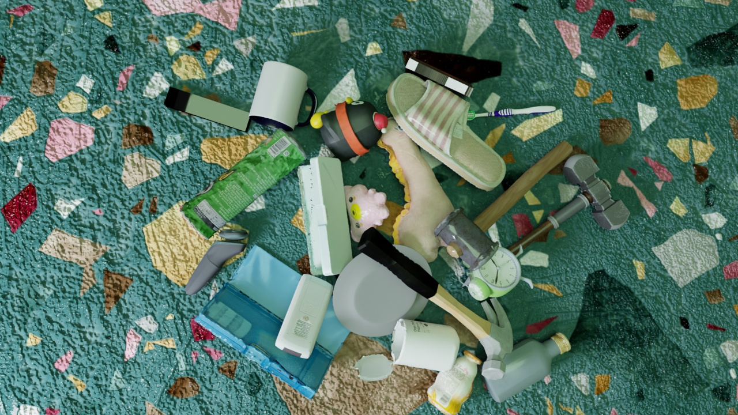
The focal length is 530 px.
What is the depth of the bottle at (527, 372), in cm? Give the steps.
Edge pixels: (486, 386), (568, 340)
Physical size ≈ 16.6 cm
Size in the image = √((568 − 486)² + (386 − 340)²) = 94 px
Depth = focal length × physical size / size in the image = 530 × 16.6 / 94 = 93.6 cm
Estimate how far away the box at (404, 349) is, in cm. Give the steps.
Edge pixels: (368, 355), (460, 343)
Physical size ≈ 15.7 cm
Size in the image = √((460 − 368)² + (355 − 343)²) = 93 px
Depth = focal length × physical size / size in the image = 530 × 15.7 / 93 = 89.5 cm
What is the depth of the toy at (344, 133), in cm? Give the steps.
Edge pixels: (334, 155), (386, 116)
Physical size ≈ 11.2 cm
Size in the image = √((386 − 334)² + (155 − 116)²) = 65 px
Depth = focal length × physical size / size in the image = 530 × 11.2 / 65 = 91.3 cm
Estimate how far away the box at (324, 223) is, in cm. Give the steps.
Edge pixels: (318, 156), (333, 275)
Physical size ≈ 20.5 cm
Size in the image = √((333 − 318)² + (275 − 156)²) = 120 px
Depth = focal length × physical size / size in the image = 530 × 20.5 / 120 = 90.5 cm
